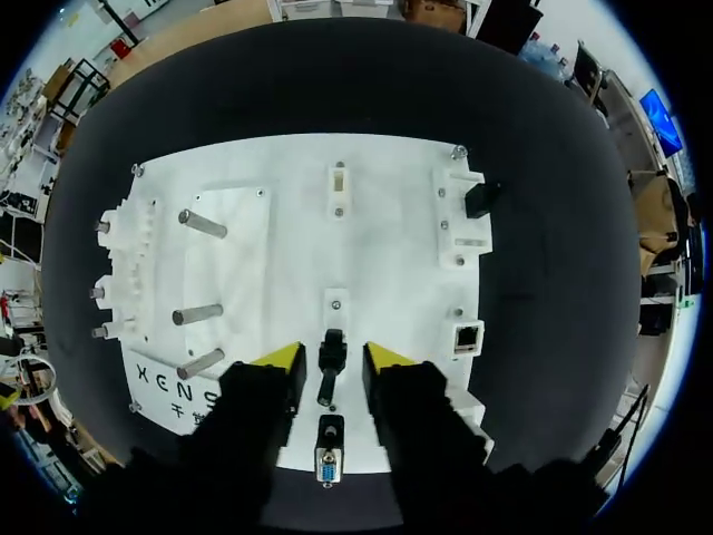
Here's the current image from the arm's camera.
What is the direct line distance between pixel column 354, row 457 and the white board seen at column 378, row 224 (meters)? Roughly 0.169 meters in a straight line.
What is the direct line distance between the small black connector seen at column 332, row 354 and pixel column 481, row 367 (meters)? Roughly 0.116 meters in a straight line.
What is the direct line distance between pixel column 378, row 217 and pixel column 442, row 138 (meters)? Roughly 0.088 meters in a straight line.
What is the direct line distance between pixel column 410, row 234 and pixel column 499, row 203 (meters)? Roughly 0.083 meters in a straight line.
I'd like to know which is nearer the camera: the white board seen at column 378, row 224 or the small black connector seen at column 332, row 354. The small black connector is closer.
